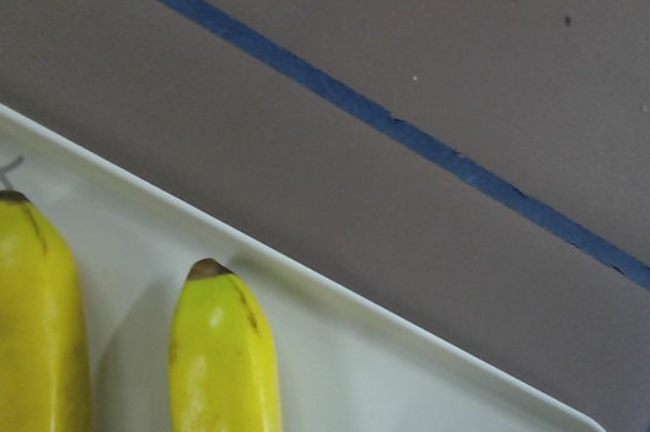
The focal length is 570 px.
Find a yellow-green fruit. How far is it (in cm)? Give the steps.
Location: (227, 426)
Edge pixels: (170, 402), (280, 396)
Apparent size = √((280 − 170)² + (402 − 396)²) = 110 px
Real size ≈ 3.4 cm
Distance = focal length × real size / apparent size = 570 × 3.4 / 110 = 17.6 cm
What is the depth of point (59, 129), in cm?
20.7
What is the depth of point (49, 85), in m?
0.207
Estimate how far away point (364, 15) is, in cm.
23.8
